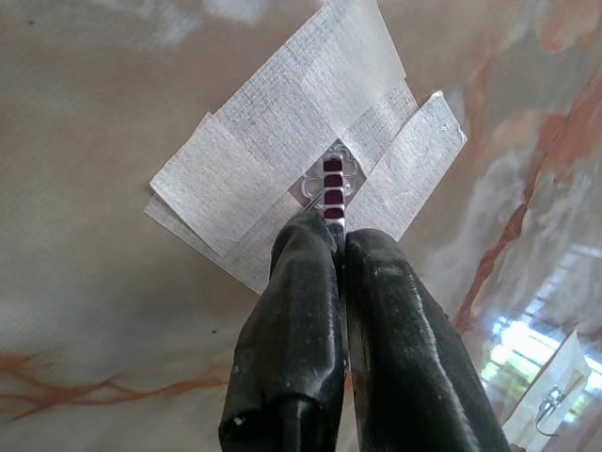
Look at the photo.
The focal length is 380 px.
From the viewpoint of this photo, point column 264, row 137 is 112 millimeters away.
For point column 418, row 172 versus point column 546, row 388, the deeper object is point column 546, row 388.
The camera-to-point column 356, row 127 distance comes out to 126 millimeters.
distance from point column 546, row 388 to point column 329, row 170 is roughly 293 millimeters
